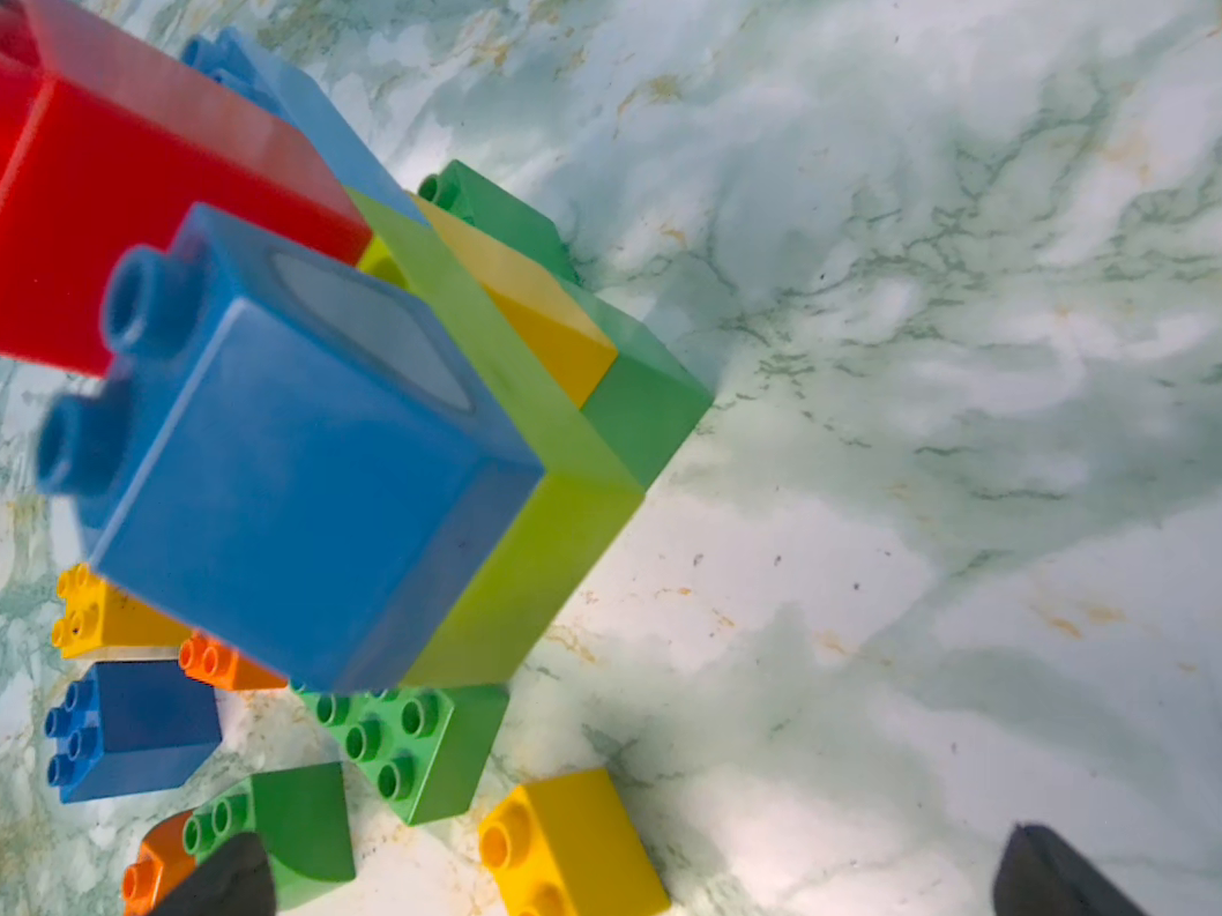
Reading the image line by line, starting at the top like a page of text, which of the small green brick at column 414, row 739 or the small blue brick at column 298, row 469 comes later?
The small green brick.
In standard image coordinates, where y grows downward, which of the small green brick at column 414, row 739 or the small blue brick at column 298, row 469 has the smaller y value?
The small blue brick.
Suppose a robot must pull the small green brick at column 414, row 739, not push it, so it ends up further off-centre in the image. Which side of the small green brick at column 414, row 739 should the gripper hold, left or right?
Left.
